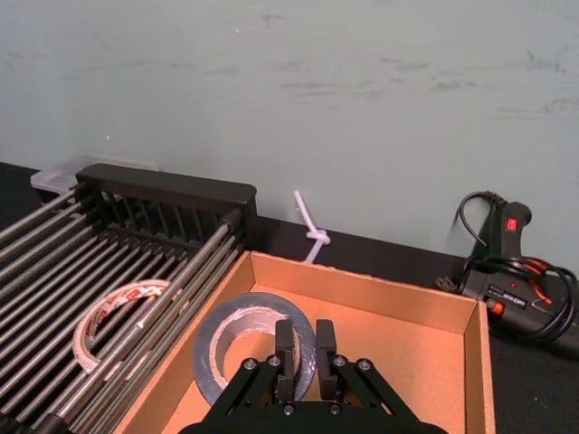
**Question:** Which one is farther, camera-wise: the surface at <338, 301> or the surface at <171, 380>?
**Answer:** surface at <338, 301>

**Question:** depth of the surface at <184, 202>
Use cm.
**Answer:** 34.1

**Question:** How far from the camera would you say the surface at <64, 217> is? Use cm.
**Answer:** 36.9

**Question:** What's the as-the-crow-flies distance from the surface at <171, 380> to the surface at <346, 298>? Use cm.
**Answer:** 15.5

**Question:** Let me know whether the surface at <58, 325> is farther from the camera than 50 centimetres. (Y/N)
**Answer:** N

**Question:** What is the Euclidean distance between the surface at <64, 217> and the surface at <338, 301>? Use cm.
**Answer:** 29.4

